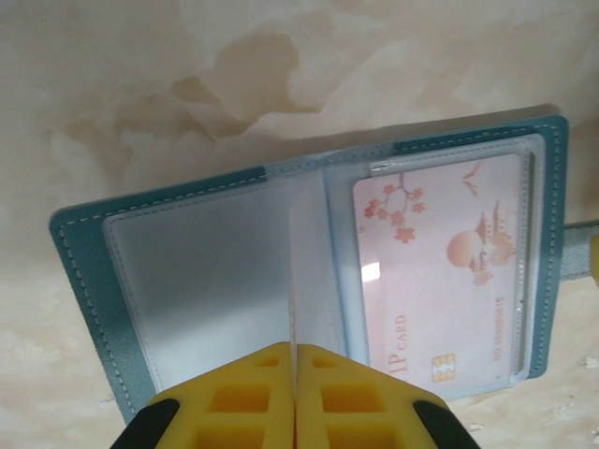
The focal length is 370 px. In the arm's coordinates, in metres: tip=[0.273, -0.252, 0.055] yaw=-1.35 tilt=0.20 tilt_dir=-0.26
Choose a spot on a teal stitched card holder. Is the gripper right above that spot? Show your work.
Teal stitched card holder: at (85, 271)
Where the gripper would land: (286, 297)
Offset right in the image ≈ -0.069 m
Offset up in the image ≈ 0.009 m
Image right, in the arm's axes = (cos(yaw), sin(yaw)) = (cos(-1.35), sin(-1.35)) = (0.219, -0.976)
Image up, in the arm's axes = (-sin(yaw), cos(yaw)) = (0.976, 0.219)
Move = offset right × image right + offset up × image up = -0.069 × (0.219, -0.976) + 0.009 × (0.976, 0.219) = (-0.006, 0.069) m
Target = tip + move = (0.273, -0.252) + (-0.006, 0.069) = (0.267, -0.183) m
Distance to move = √((-0.006)² + 0.069²) = 0.069 m
Lined up (within 0.02 m)? 0.069 ≥ 0.02, so no
